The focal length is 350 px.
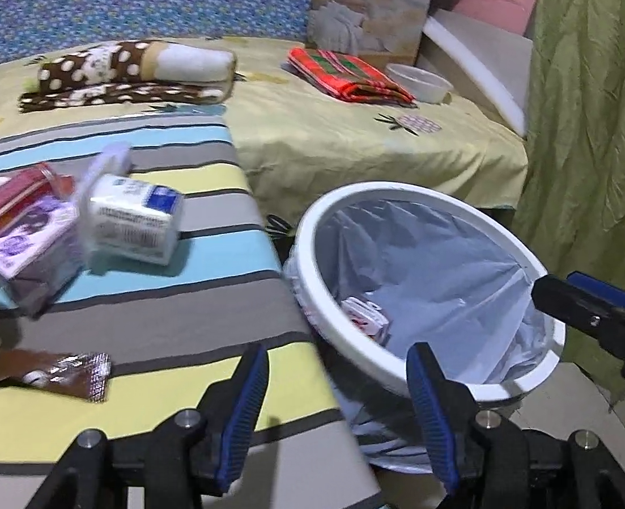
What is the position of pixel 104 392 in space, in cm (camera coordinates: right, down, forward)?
(-10.9, 7.0, 14.8)

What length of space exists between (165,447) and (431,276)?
0.356m

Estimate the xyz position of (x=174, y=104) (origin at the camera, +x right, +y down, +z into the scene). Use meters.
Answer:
(-0.287, -0.306, 0.632)

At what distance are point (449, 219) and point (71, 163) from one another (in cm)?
41.4

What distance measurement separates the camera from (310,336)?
208 millimetres

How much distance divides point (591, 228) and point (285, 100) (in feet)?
2.725

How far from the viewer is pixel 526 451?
5.8cm

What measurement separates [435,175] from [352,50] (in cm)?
67.2

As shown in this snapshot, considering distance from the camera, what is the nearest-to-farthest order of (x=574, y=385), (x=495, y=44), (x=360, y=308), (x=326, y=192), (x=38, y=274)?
(x=38, y=274) → (x=360, y=308) → (x=326, y=192) → (x=574, y=385) → (x=495, y=44)

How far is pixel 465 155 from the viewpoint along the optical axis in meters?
0.749

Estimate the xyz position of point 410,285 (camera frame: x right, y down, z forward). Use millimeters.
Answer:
(113, 36, 392)

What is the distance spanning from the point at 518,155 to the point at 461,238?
63.7 centimetres

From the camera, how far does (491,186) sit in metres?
0.805

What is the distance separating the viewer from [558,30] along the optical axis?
65.1 cm

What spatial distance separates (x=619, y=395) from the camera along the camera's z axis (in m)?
0.731

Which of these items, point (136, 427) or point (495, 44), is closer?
point (136, 427)

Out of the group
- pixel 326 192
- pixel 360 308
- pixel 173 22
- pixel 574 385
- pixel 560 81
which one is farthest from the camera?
pixel 173 22

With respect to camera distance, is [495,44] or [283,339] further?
[495,44]

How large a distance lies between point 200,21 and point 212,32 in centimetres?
7.5

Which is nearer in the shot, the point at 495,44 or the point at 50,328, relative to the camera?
the point at 50,328

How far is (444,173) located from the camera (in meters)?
0.742

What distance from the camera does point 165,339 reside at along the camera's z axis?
0.183 metres

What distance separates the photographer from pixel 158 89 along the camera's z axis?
0.629 meters
